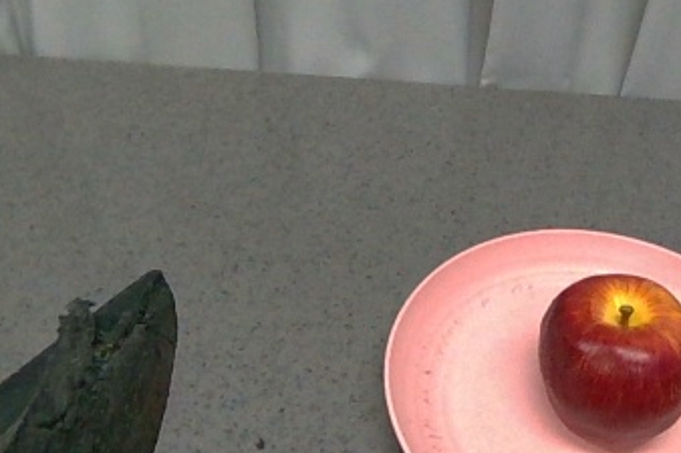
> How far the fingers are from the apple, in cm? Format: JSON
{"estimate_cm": 29}
